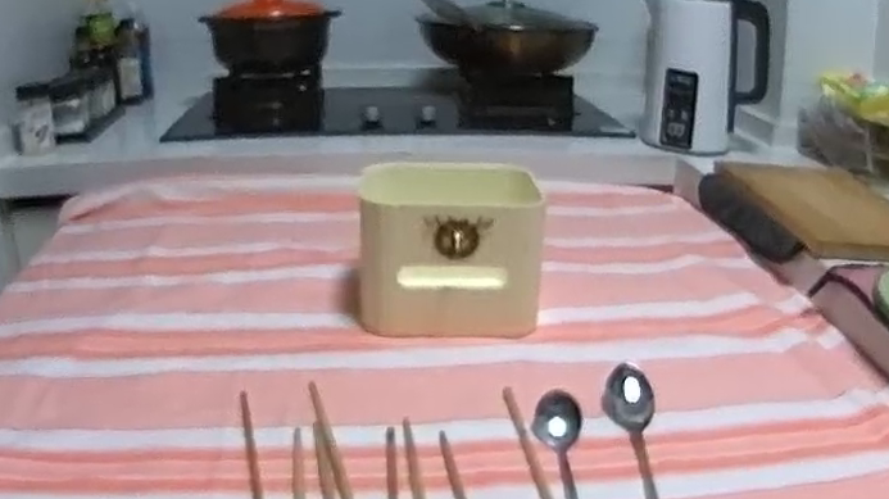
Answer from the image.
Do you know how wide the cream utensil box at x=447, y=235 is?
[A] 2.0 cm [B] 4.0 cm [C] 15.8 cm [D] 8.0 cm
[C] 15.8 cm
Find which of the cream utensil box at x=447, y=235 and the pot at x=268, y=32 lies farther from the camera.
[A] the pot [B] the cream utensil box
[A] the pot
How far does the pink-and-white striped cloth at x=76, y=438 lie from the point of view of this shot?
[A] 57.3 cm [B] 27.9 cm [C] 40.0 cm
[A] 57.3 cm
